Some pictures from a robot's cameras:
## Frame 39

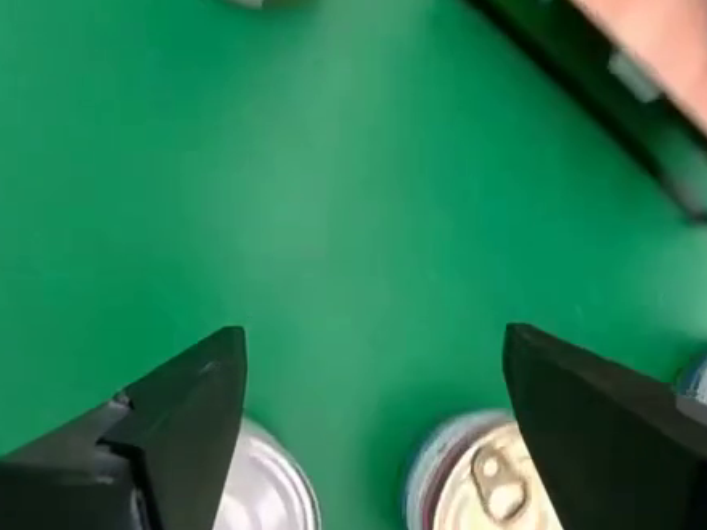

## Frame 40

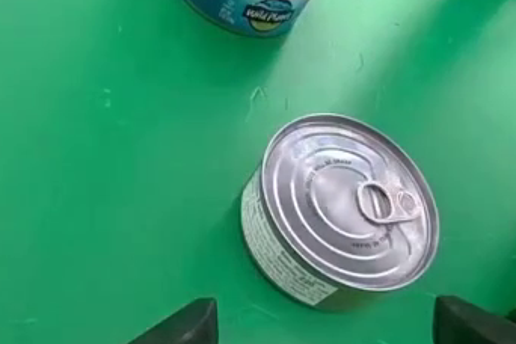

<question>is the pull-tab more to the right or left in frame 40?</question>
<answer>right</answer>
